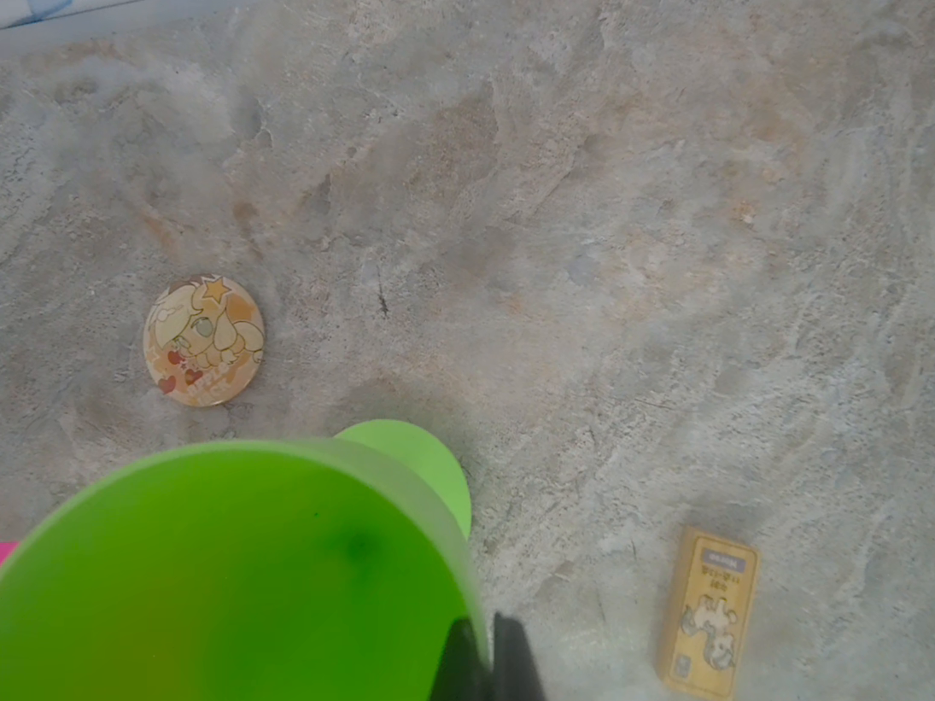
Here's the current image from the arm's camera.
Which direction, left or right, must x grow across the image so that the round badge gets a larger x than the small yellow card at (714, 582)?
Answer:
Left.
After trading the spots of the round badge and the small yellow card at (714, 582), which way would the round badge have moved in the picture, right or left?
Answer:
Right.
